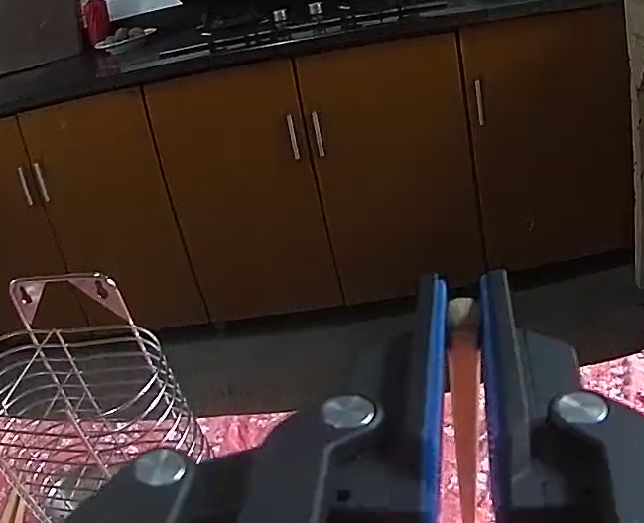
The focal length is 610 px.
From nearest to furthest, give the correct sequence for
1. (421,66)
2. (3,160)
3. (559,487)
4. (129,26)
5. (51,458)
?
(559,487) → (51,458) → (421,66) → (3,160) → (129,26)

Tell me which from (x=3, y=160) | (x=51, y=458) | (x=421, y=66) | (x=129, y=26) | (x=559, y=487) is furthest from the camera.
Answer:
(x=129, y=26)

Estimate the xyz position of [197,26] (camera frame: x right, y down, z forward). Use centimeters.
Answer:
(-39.1, -67.1, 169.2)

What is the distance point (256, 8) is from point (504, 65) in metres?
0.666

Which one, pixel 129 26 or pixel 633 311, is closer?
pixel 633 311

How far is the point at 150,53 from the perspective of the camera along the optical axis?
1502 mm

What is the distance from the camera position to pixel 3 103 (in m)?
1.410

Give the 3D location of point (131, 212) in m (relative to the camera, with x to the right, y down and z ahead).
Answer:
(-0.492, -0.106, 1.515)

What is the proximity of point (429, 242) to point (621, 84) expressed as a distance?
61.5 cm

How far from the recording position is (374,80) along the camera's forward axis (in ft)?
4.325

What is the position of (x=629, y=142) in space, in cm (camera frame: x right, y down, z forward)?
(75.3, -28.0, 134.3)

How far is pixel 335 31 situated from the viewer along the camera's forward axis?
4.199ft

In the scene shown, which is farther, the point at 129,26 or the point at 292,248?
the point at 129,26

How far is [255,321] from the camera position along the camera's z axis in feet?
5.728

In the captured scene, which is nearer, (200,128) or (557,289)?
(200,128)

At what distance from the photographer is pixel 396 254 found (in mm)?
1531

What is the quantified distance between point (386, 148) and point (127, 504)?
1.365 metres

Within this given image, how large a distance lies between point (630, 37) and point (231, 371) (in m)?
1.266

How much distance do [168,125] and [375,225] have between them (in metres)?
0.558

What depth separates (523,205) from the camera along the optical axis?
144.8 cm

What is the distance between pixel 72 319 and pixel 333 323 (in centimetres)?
77.1

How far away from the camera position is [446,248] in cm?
151.8

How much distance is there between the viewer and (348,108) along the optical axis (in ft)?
4.432
